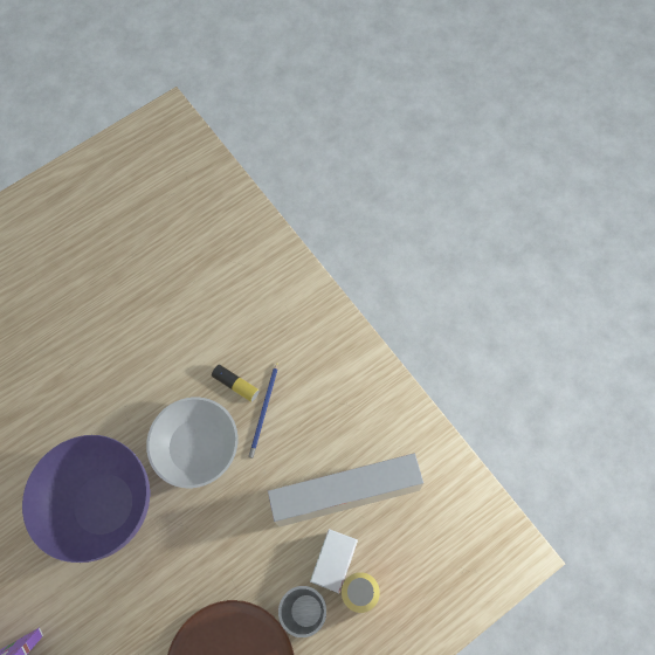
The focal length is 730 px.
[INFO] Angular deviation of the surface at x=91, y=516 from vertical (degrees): 90
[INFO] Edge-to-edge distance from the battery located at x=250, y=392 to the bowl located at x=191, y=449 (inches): 1.4
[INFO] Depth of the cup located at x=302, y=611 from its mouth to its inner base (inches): 2.8
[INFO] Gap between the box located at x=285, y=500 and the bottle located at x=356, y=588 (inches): 3.3
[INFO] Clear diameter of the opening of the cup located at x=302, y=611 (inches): 2.0
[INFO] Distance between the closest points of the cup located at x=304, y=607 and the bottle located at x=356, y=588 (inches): 0.8
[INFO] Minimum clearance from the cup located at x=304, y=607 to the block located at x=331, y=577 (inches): 0.3
